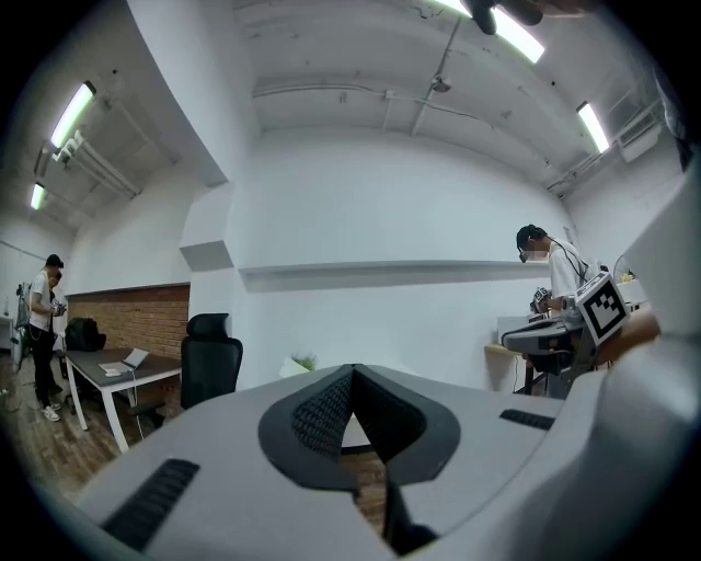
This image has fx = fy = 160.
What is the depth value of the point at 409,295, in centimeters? Roughly 128 centimeters from the viewpoint.
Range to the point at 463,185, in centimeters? Roughly 144 centimeters.
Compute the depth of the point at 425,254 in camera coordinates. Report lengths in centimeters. Looks like 119 centimeters.
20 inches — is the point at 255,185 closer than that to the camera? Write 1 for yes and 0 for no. 0
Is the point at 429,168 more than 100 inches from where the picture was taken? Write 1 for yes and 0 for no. 0
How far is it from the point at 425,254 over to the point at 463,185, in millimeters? The distance is about 1088 millimeters.
